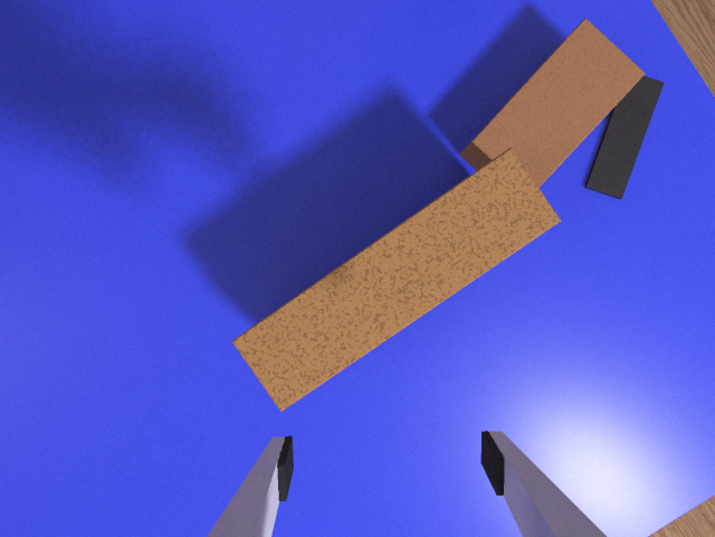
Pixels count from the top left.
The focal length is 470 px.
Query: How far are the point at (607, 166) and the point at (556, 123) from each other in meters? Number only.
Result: 0.071
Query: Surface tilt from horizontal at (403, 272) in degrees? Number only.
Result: 0
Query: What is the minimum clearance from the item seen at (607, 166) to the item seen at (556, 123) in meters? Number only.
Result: 0.004
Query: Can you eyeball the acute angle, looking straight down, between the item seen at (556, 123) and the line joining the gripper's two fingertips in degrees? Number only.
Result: 46
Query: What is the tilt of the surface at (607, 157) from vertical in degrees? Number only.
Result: 90
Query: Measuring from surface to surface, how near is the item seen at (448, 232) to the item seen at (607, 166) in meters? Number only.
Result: 0.065
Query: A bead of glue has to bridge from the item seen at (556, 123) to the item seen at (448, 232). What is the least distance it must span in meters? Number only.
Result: 0.005
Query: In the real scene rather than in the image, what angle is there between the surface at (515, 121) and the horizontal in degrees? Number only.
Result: 0
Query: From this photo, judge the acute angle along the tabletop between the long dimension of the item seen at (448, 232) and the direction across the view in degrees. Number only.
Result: 35
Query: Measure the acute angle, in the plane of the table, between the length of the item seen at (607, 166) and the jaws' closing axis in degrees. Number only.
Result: 70
